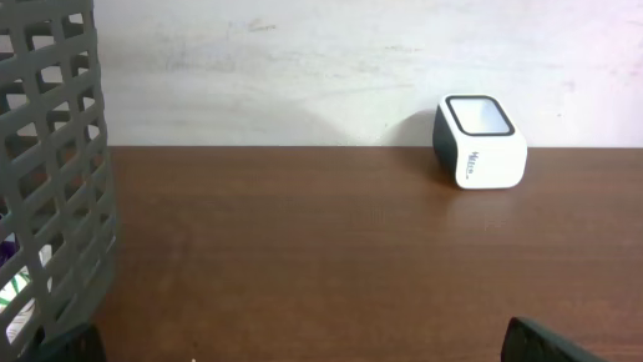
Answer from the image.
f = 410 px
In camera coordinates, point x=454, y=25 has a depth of 57 cm.
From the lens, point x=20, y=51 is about 19 cm away.
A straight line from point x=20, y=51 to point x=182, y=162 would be 39 cm long.
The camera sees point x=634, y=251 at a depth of 42 cm.
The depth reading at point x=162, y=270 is 37 cm.
